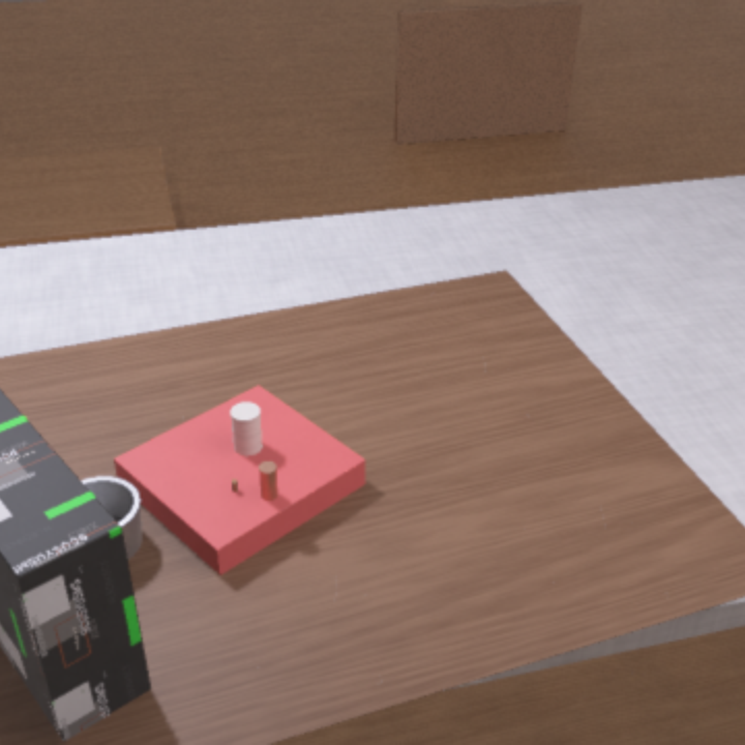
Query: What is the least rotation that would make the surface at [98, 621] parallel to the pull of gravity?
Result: Approximately 0 deg
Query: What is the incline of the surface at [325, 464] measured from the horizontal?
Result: Approximately 0 deg
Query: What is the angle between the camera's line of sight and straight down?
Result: Approximately 54 deg
